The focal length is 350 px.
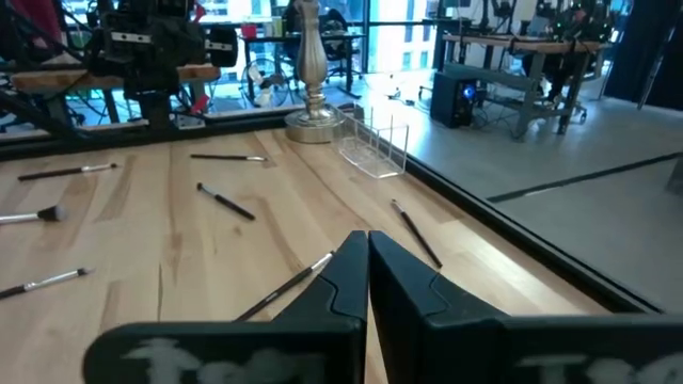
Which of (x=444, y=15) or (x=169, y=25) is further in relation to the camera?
(x=444, y=15)

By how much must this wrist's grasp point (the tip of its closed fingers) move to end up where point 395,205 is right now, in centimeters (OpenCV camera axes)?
(6.3, 0.4, 34.9)

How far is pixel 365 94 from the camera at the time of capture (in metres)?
4.680

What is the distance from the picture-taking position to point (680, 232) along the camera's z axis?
1.850 m

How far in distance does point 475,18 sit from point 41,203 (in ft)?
13.937

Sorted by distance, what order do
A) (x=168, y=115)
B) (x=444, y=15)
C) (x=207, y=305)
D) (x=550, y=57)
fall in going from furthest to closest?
(x=444, y=15), (x=550, y=57), (x=168, y=115), (x=207, y=305)

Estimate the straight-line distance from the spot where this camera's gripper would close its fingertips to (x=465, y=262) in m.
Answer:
0.281

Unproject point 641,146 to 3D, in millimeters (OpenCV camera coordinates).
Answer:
(2649, -365, 3010)

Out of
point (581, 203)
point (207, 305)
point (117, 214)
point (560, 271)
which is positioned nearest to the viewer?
point (207, 305)

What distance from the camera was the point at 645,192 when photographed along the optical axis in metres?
2.251

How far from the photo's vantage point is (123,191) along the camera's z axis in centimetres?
49.3

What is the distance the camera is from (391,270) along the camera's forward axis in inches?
3.07

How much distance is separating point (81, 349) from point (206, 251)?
135 mm

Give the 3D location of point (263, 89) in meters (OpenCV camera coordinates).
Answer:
(-0.836, -1.088, 3.803)

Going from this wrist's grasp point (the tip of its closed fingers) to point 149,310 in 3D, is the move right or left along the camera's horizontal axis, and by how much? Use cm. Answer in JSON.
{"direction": "left", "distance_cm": 17.4}

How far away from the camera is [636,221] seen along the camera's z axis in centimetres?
194.0

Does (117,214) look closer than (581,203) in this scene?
Yes

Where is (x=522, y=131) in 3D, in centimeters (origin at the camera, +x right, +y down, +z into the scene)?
(166.7, -51.7, 315.0)

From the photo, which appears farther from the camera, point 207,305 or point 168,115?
point 168,115

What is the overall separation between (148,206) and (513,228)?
0.452m

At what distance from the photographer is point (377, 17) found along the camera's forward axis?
504.2 cm

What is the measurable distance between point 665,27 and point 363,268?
17.691 ft

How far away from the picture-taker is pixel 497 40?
3.110m

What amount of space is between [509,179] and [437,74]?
5.290 feet

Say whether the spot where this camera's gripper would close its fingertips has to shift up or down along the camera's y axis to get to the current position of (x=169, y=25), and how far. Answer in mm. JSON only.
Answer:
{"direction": "up", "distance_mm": 256}

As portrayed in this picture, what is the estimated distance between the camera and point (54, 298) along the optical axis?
0.310 m

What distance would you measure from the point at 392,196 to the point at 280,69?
4.066 m
